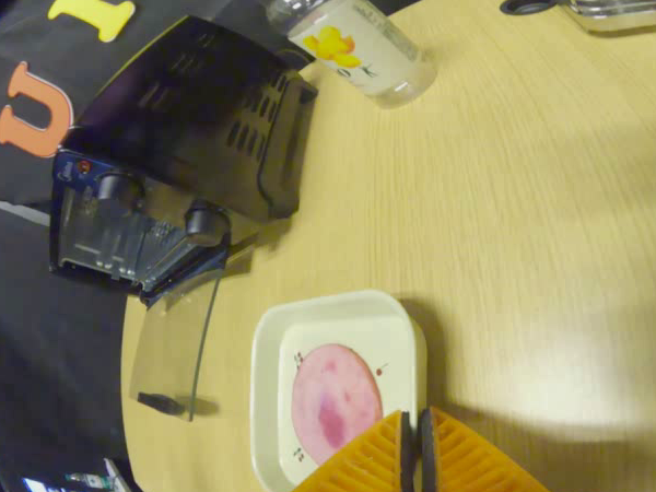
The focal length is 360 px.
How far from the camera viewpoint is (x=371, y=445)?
0.104m

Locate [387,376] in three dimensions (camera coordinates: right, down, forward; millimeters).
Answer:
(27, 72, 158)

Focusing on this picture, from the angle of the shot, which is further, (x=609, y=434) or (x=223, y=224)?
(x=223, y=224)

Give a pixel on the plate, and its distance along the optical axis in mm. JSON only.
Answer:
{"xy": [276, 348], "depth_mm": 223}

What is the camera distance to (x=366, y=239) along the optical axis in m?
0.222

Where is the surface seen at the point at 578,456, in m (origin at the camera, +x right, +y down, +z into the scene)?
(0.093, 0.094, 0.087)

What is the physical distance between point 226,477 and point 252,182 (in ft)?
0.990

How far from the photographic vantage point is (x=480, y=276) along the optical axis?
155 millimetres

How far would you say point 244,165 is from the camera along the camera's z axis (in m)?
0.269

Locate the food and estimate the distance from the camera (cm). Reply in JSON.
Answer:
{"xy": [332, 399], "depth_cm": 17.5}

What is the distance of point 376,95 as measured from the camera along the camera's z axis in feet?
0.804

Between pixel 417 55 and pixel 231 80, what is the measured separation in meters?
0.166

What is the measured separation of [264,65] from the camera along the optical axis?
321 millimetres

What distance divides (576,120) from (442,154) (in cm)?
8.6

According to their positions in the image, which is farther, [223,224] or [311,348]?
[223,224]

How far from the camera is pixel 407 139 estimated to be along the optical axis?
0.762ft

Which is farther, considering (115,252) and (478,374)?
(115,252)

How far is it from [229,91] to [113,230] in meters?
0.320

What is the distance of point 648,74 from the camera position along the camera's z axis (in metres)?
0.114
